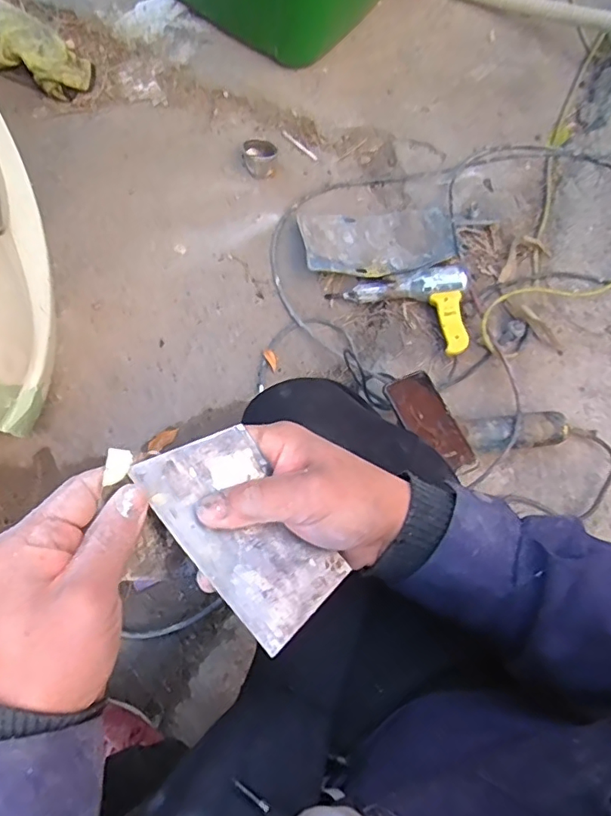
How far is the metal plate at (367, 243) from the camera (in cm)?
98.5
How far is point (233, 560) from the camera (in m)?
0.314
